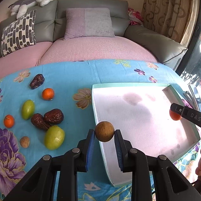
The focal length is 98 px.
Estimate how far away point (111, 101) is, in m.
0.25
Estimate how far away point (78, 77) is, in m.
0.30
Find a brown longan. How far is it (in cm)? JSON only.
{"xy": [104, 133], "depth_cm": 11.5}
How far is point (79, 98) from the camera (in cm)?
25.3
